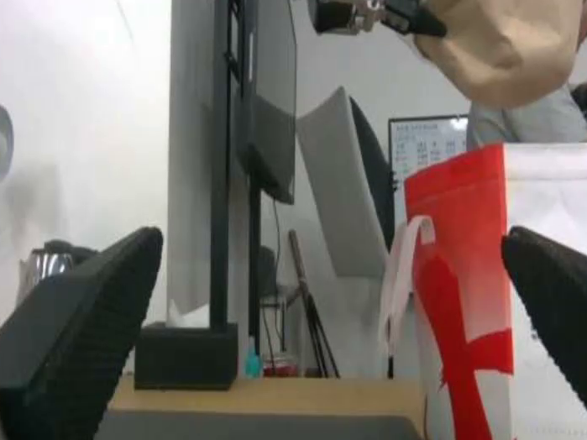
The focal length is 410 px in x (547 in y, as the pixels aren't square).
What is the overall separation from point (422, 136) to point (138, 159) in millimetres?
2203

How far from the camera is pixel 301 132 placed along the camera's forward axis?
6.969 feet

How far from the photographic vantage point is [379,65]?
123.42 inches

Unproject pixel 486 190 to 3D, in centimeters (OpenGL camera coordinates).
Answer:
(18.0, 2.0, -37.8)

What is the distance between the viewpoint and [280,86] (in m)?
1.357

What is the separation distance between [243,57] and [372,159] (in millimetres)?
1075

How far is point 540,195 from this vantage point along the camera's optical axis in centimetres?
36.4

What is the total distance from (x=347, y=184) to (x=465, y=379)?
5.064ft

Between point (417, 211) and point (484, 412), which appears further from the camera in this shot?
point (417, 211)

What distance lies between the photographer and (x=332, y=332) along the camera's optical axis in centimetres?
313.4

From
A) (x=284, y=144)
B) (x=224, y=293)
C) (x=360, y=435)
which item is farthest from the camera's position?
(x=284, y=144)

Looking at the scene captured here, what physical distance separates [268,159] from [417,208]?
69.9cm

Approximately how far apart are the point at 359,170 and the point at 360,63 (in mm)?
1543

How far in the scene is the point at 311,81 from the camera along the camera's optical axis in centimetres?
322.1

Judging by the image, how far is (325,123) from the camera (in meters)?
1.938

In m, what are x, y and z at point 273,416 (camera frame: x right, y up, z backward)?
(-0.035, -0.260, -0.710)

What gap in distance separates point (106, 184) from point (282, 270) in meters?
2.163

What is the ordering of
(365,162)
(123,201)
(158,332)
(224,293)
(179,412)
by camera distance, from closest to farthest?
(179,412) → (158,332) → (123,201) → (224,293) → (365,162)

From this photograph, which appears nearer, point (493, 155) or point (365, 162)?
point (493, 155)

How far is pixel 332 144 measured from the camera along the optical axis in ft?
6.345

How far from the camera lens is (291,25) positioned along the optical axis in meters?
1.696

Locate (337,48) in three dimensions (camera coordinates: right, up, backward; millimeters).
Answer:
(343, 999, -3209)

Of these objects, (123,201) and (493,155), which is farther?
(123,201)
